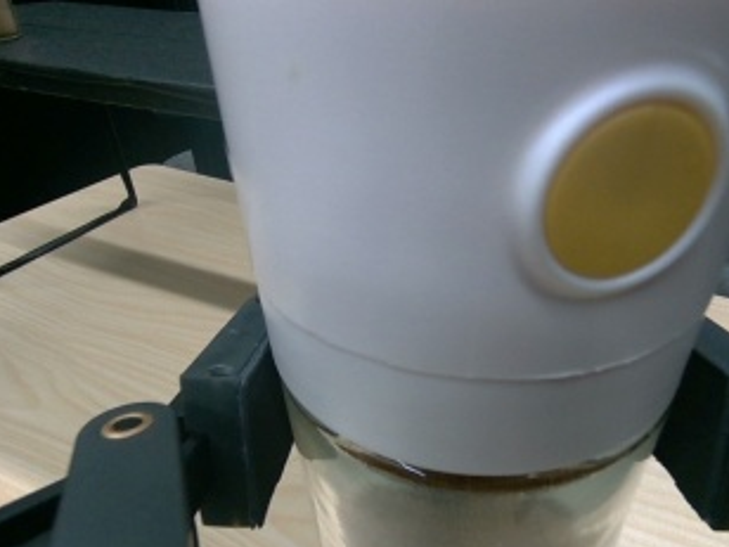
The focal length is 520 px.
| width of the round yellow disc in scene | 1.8 cm. |
